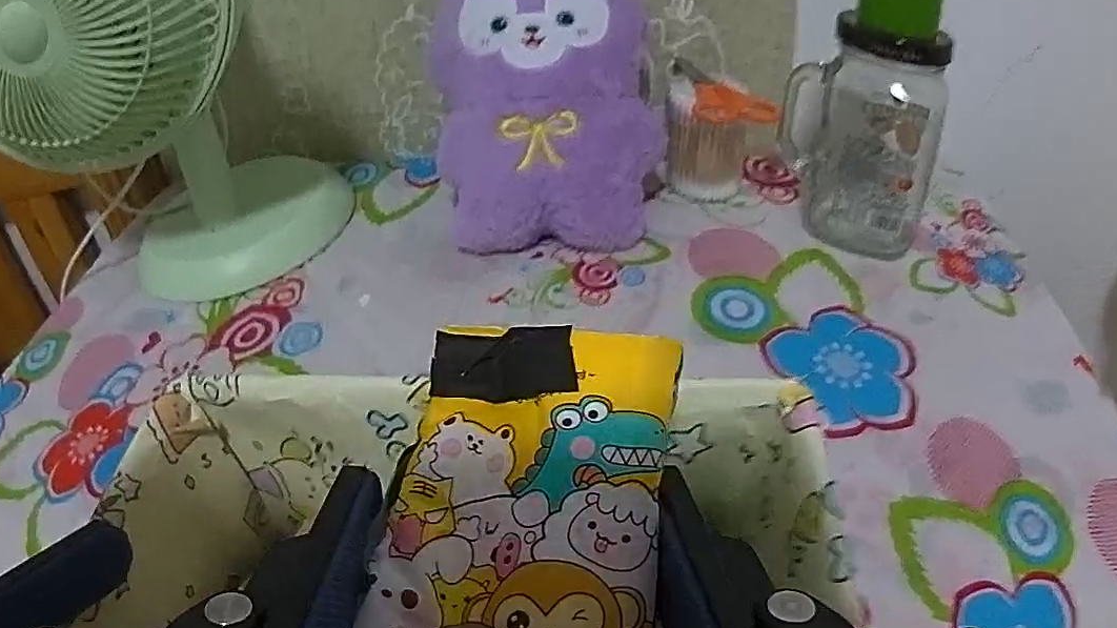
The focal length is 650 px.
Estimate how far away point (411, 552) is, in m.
0.10
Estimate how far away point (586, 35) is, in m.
0.35
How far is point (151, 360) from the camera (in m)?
0.35
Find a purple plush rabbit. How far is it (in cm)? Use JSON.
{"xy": [553, 141], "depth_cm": 35.4}
